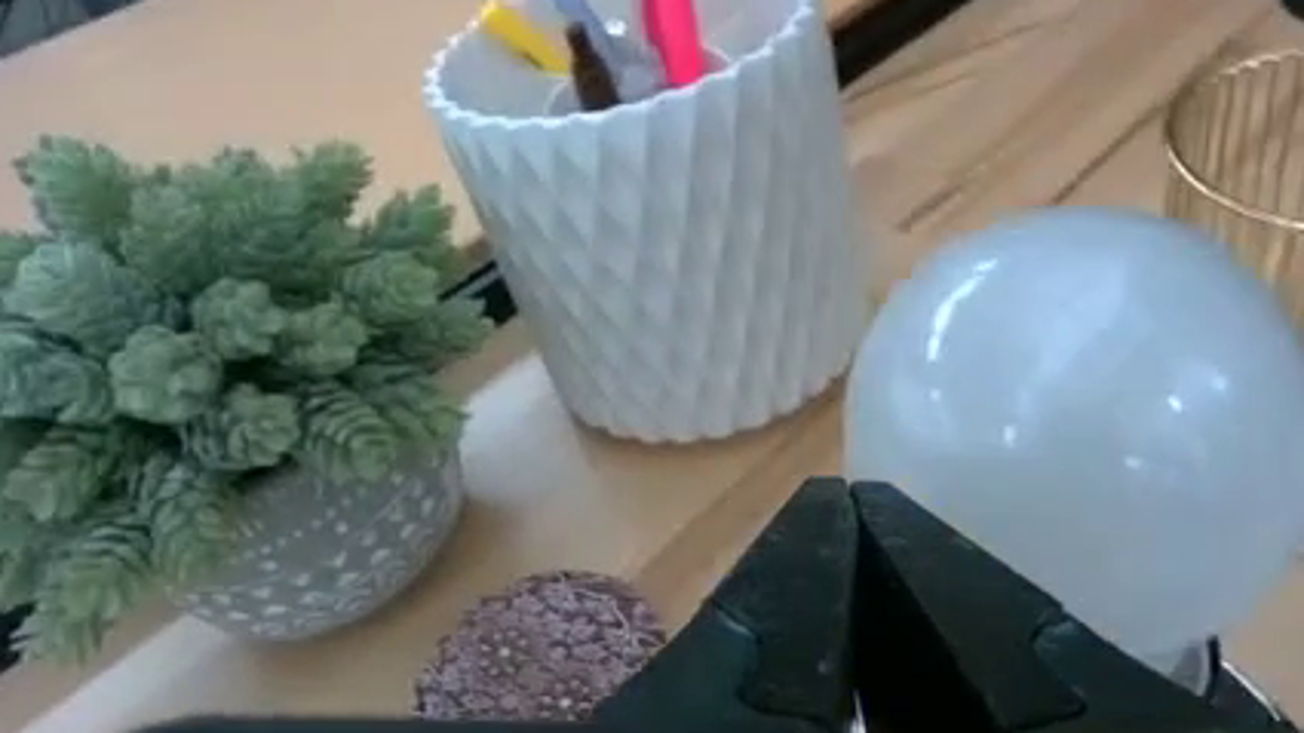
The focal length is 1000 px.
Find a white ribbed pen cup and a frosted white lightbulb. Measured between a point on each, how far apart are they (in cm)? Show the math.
White ribbed pen cup: at (664, 203), depth ≈ 26.4 cm
Frosted white lightbulb: at (1087, 403), depth ≈ 11.6 cm
Gap across the image ≈ 7.4 cm
Depth gap = 26.4 - 11.6 = 14.8 cm
Distance = √(gap across the image² + depth gap²) = √(7.4² + 14.8²) = 16.5 cm
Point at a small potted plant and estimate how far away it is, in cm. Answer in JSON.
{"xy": [179, 418], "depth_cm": 20.8}
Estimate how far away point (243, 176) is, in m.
0.25
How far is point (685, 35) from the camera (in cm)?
31.1
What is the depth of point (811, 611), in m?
0.07
